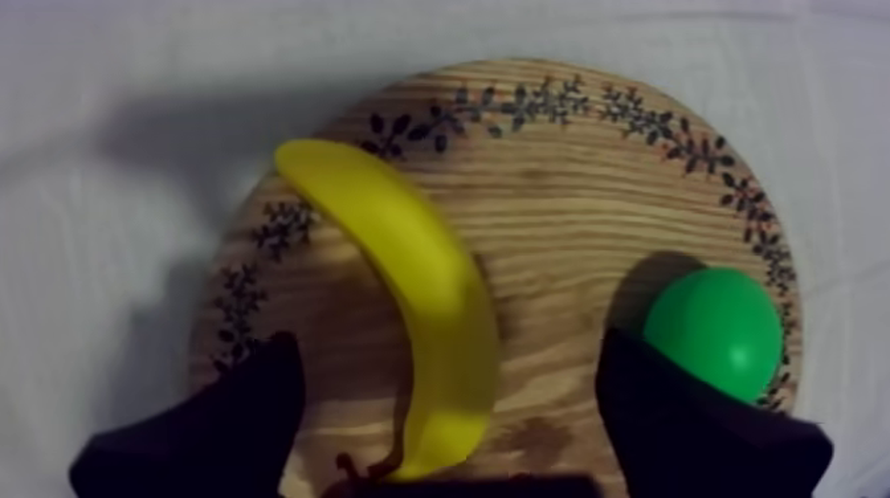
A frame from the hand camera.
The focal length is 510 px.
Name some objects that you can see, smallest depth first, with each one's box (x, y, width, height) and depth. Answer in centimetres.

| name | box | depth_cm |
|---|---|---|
| yellow banana | [275, 140, 224, 341] | 18.2 |
| green ball | [644, 268, 139, 135] | 18.6 |
| round wooden board | [191, 60, 610, 437] | 22.8 |

